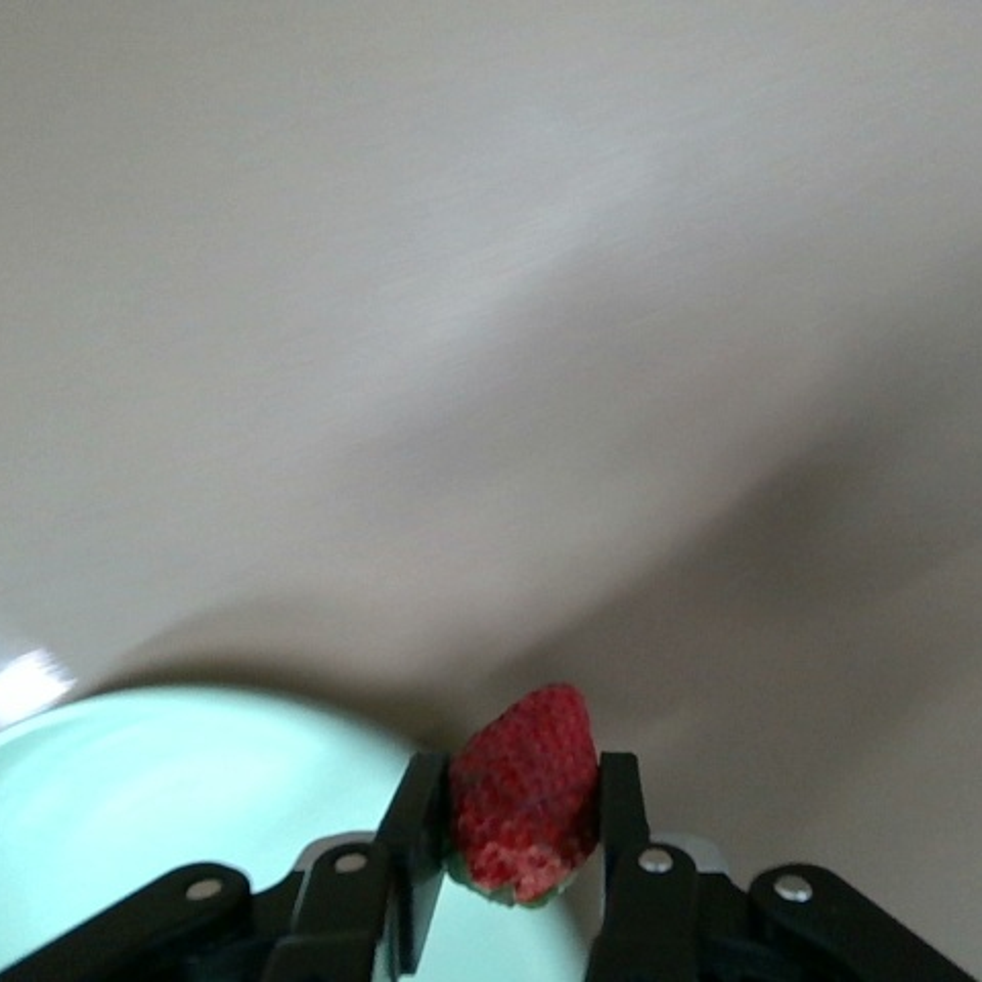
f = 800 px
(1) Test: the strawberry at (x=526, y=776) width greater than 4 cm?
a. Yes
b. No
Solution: b
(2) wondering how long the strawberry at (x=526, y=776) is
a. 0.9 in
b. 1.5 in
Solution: b
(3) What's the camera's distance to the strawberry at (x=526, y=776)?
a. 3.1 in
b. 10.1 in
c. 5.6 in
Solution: c
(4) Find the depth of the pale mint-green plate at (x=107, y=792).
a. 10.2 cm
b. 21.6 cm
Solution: b
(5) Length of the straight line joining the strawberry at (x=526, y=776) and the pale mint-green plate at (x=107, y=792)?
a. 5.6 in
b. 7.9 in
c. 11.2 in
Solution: a
